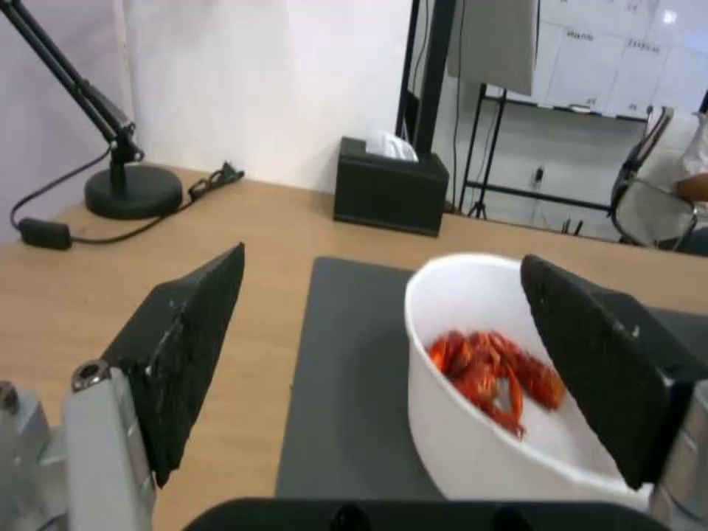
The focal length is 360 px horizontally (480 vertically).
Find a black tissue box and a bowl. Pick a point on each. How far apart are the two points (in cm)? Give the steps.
Black tissue box: pixel (384, 192), depth ≈ 65.6 cm
Bowl: pixel (465, 293), depth ≈ 40.3 cm
Gap across the image ≈ 14.3 cm
Depth gap = 65.6 - 40.3 = 25.3 cm
Straight-line distance = sqrt(gap across the image^2 + depth gap^2) = sqrt(14.3^2 + 25.3^2) = 29.1 cm
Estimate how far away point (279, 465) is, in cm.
30.8
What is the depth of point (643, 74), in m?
2.666
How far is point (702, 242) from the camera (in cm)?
173.7
